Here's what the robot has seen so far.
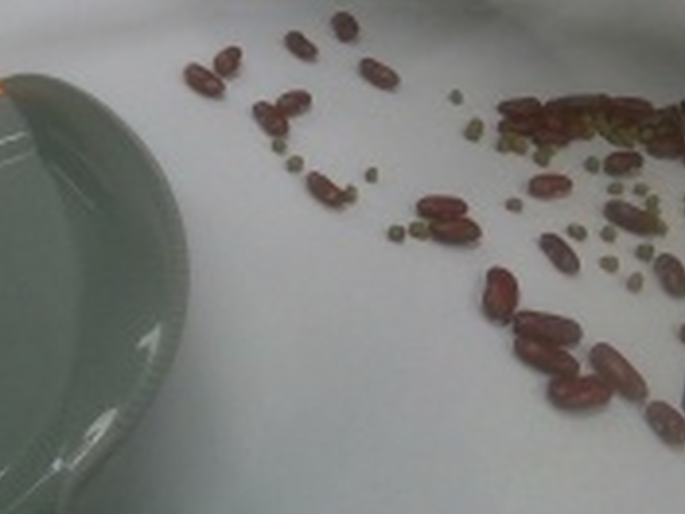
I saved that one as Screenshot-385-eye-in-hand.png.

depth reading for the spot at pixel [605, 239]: 26 cm
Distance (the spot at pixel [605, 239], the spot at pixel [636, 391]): 6 cm
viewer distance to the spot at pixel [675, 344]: 23 cm
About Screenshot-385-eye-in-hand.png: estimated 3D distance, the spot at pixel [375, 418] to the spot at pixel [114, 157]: 9 cm
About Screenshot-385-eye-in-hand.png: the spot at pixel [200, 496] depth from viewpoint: 17 cm
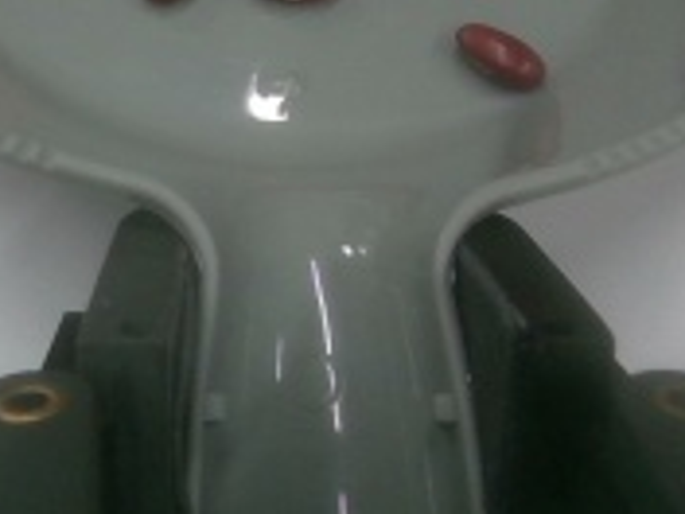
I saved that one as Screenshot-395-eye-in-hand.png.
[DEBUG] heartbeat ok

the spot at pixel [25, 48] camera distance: 14 cm
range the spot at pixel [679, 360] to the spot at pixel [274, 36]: 8 cm
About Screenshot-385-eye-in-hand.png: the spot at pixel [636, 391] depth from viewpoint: 22 cm
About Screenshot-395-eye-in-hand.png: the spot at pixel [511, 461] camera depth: 8 cm
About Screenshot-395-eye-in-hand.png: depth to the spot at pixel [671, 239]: 14 cm
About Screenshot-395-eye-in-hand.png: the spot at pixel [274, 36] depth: 15 cm
